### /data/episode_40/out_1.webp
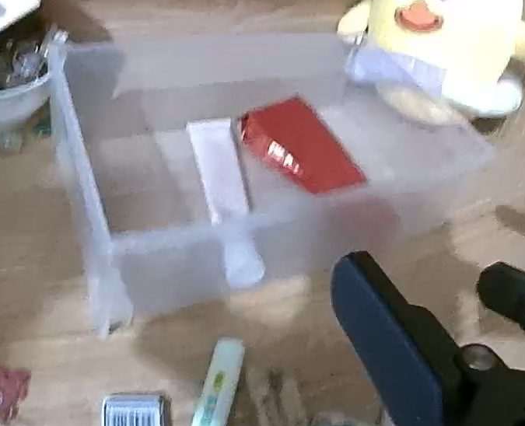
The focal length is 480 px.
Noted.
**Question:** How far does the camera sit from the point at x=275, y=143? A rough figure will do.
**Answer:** 331 millimetres

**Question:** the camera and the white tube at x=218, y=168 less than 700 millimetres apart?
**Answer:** Yes

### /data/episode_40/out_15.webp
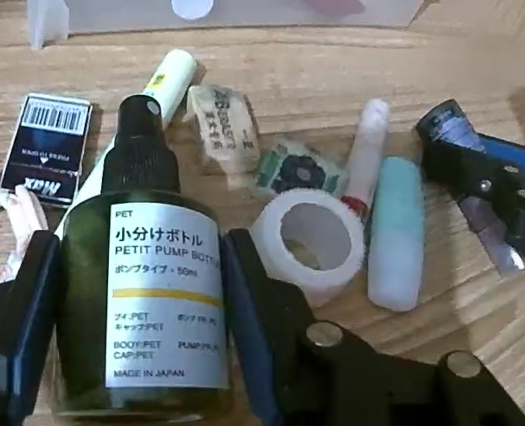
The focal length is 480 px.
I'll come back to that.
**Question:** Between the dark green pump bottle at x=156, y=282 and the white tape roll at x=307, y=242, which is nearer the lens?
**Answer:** The dark green pump bottle

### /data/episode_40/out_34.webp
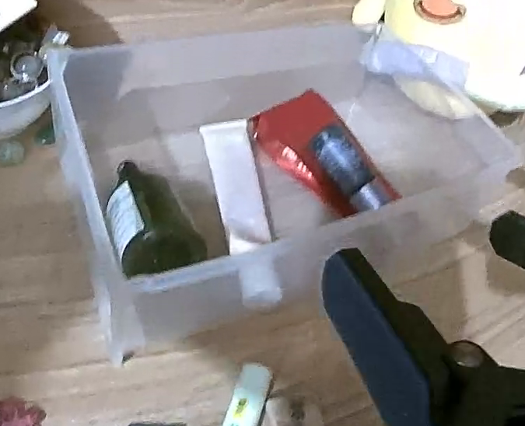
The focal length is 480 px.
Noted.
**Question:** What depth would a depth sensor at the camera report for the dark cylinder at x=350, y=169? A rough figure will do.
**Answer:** 291 millimetres

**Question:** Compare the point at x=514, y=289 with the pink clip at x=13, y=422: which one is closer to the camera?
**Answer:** The pink clip at x=13, y=422

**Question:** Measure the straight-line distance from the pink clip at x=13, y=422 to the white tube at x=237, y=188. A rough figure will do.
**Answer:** 183 millimetres

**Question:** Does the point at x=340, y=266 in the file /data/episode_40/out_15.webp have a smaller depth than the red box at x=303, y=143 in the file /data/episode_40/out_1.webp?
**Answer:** Yes

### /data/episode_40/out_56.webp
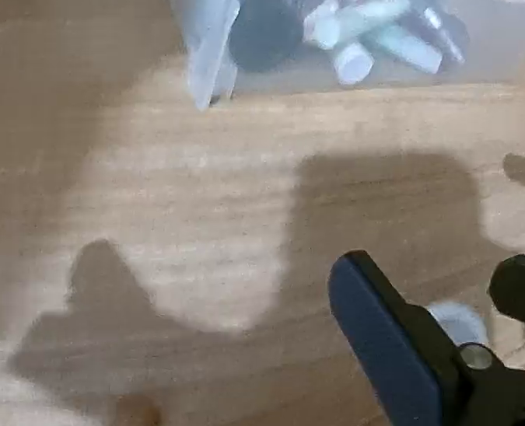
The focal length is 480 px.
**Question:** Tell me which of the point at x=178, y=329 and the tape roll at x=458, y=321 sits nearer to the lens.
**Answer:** The point at x=178, y=329

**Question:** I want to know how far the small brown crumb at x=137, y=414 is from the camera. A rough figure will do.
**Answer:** 143 millimetres

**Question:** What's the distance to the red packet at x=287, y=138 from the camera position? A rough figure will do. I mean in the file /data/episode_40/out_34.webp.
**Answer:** 316 millimetres

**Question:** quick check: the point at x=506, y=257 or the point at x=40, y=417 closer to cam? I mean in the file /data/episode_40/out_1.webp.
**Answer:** The point at x=40, y=417

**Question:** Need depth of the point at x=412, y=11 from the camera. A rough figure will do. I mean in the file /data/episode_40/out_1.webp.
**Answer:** 367 millimetres

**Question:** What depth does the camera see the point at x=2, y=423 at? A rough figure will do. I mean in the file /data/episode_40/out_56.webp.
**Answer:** 127 millimetres

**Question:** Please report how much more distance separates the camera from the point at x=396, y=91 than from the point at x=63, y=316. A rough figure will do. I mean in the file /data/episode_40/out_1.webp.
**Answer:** 132 millimetres

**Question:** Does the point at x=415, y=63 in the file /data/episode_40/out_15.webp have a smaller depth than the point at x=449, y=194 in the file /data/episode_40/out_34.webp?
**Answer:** No

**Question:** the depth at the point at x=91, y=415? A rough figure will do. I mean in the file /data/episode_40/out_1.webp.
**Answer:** 201 millimetres

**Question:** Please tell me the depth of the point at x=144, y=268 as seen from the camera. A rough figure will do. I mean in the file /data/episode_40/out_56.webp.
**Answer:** 173 millimetres

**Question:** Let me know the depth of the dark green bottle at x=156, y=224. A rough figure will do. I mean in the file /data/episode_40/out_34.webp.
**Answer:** 213 millimetres

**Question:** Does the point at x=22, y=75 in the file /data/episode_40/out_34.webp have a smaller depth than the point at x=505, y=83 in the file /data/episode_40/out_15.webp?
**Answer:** Yes

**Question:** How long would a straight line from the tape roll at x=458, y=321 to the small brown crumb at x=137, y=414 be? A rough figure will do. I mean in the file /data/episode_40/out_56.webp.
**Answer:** 135 millimetres

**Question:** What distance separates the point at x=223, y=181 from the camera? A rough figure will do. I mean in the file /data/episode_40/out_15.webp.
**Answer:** 188 millimetres

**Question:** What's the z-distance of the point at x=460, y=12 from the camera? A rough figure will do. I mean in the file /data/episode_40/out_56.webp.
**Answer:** 235 millimetres

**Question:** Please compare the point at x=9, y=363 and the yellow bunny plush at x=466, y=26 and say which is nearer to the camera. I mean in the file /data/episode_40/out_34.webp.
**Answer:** The point at x=9, y=363

